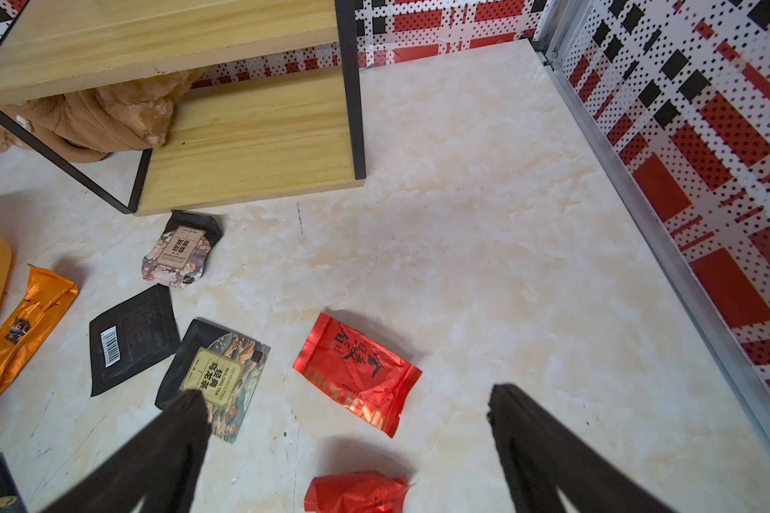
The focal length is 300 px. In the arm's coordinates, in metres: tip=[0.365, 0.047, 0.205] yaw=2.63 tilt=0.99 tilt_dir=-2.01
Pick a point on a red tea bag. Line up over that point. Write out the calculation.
Red tea bag: at (366, 379)
Going straight down, the gripper lands at: (371, 421)
Offset right in the image ≈ -0.004 m
Offset up in the image ≈ 0.030 m
Image right, in the arm's axes = (cos(yaw), sin(yaw)) = (cos(2.63), sin(2.63)) = (-0.872, 0.490)
Image up, in the arm's axes = (-sin(yaw), cos(yaw)) = (-0.490, -0.872)
Move = offset right × image right + offset up × image up = -0.004 × (-0.872, 0.490) + 0.030 × (-0.490, -0.872) = (-0.011, -0.028) m
Target = tip + move = (0.365, 0.047) + (-0.011, -0.028) = (0.354, 0.019) m
Length of the move = √((-0.011)² + (-0.028)²) = 0.030 m
Lined up before moving (within 0.02 m)? 0.030 ≥ 0.02, so no
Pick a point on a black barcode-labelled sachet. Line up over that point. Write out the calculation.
Black barcode-labelled sachet: at (108, 336)
Going straight down, the gripper lands at: (371, 421)
Offset right in the image ≈ -0.277 m
Offset up in the image ≈ 0.073 m
Image right, in the arm's axes = (cos(yaw), sin(yaw)) = (cos(2.63), sin(2.63)) = (-0.872, 0.490)
Image up, in the arm's axes = (-sin(yaw), cos(yaw)) = (-0.490, -0.872)
Move = offset right × image right + offset up × image up = -0.277 × (-0.872, 0.490) + 0.073 × (-0.490, -0.872) = (0.206, -0.199) m
Target = tip + move = (0.365, 0.047) + (0.206, -0.199) = (0.571, -0.152) m
Length of the move = √(0.206² + (-0.199)²) = 0.286 m
Lined up before moving (within 0.02 m)? 0.286 ≥ 0.02, so no
